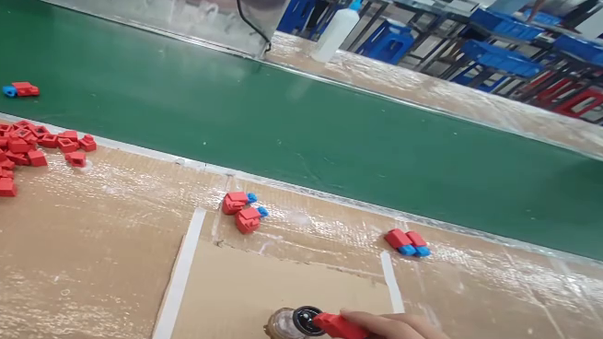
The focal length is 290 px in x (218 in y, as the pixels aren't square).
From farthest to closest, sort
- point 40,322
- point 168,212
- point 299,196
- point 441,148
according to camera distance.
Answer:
1. point 441,148
2. point 299,196
3. point 168,212
4. point 40,322

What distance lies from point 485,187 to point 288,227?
0.564 m

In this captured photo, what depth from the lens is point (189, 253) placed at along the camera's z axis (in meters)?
0.299

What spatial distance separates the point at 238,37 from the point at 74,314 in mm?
950

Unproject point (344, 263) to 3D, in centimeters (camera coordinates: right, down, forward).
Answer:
(5.7, 16.4, 41.0)

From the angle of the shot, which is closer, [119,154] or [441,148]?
[119,154]

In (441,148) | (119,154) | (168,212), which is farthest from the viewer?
(441,148)

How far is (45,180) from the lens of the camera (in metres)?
0.285

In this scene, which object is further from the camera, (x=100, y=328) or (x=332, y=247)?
(x=332, y=247)

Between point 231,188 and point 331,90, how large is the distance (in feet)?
2.034

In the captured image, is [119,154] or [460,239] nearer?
[119,154]

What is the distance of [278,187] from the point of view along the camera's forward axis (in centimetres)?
48.1

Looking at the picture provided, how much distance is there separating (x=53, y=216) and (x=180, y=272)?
16.8 centimetres

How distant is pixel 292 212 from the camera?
1.470 feet

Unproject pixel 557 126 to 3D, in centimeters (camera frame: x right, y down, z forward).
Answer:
(84.9, -16.1, 151.9)

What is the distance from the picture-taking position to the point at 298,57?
42.68 inches

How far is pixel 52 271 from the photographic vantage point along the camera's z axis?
0.208 m

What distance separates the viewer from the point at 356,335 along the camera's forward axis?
0.236 m

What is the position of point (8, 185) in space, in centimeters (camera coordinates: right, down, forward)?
(-31.6, 1.2, 24.4)

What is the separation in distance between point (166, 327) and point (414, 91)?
1.190 meters

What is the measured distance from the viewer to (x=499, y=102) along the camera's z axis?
1539mm

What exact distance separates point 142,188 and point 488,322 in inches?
20.07

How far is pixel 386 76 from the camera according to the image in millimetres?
1249
